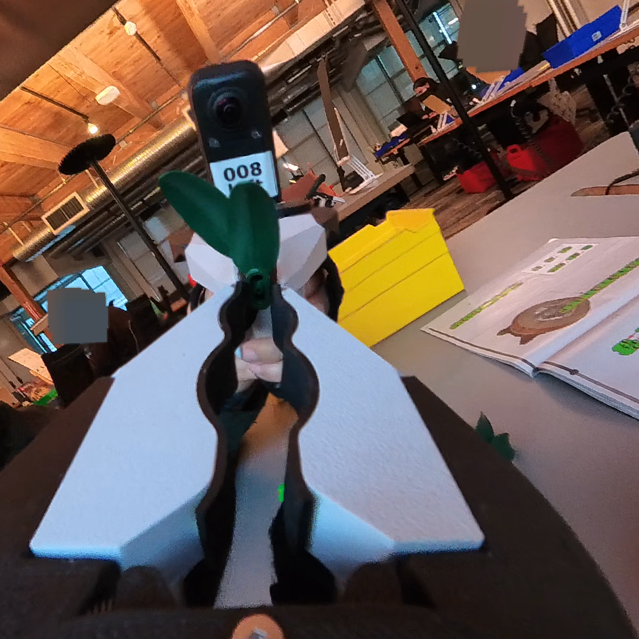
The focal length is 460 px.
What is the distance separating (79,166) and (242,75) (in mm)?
3141

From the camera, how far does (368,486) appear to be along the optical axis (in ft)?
0.240

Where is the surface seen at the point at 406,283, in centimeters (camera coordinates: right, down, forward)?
(9.3, -4.1, 54.6)

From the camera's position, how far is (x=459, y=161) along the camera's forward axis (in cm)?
473.2

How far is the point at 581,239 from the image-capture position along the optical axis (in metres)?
0.501

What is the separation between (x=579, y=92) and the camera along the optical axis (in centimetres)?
445.3

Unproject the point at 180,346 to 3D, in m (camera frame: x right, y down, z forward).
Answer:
(-0.033, 0.006, 0.100)

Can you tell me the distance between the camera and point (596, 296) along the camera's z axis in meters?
0.380

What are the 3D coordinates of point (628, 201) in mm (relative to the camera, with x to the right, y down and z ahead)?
(315, -122, 526)

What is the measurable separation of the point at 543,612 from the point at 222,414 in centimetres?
34.4

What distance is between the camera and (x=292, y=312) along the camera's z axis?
117 millimetres

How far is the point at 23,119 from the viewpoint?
458.4 centimetres

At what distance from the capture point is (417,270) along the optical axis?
544mm

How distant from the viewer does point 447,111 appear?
4487mm
